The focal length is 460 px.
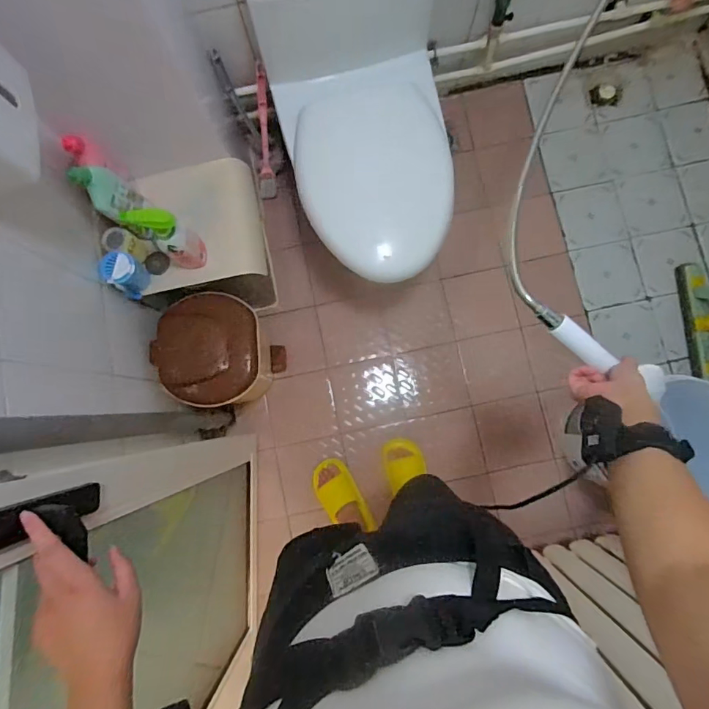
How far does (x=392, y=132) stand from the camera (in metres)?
1.032

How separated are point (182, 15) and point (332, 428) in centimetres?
106.3

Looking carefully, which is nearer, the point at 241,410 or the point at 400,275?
the point at 400,275

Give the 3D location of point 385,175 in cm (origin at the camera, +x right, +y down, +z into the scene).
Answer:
(7.2, -41.2, 105.3)

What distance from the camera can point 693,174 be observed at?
1384 mm

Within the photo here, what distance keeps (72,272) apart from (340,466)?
81.4cm

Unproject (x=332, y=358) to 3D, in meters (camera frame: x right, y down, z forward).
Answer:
(-0.068, 0.012, 1.392)

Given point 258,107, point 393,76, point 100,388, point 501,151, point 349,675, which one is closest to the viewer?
point 349,675

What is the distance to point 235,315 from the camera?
1.092 metres

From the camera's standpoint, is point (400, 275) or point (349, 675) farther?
point (400, 275)

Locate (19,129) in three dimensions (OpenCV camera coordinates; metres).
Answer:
(-0.436, -0.293, 0.595)

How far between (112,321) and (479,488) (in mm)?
1045

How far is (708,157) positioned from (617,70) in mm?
378

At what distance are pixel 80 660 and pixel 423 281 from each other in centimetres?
120.4

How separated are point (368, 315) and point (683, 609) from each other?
1.148 m

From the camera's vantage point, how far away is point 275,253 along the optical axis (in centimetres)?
142.1

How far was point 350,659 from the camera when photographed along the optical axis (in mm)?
335

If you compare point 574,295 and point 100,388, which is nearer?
point 100,388

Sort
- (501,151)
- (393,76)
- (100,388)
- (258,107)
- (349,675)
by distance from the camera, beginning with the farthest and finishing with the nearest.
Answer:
(501,151) → (258,107) → (393,76) → (100,388) → (349,675)

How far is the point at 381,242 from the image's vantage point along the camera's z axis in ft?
3.472

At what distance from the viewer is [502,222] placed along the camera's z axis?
4.682 feet

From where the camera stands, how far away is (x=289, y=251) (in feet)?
4.700

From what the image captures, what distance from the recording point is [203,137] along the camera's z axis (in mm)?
1065
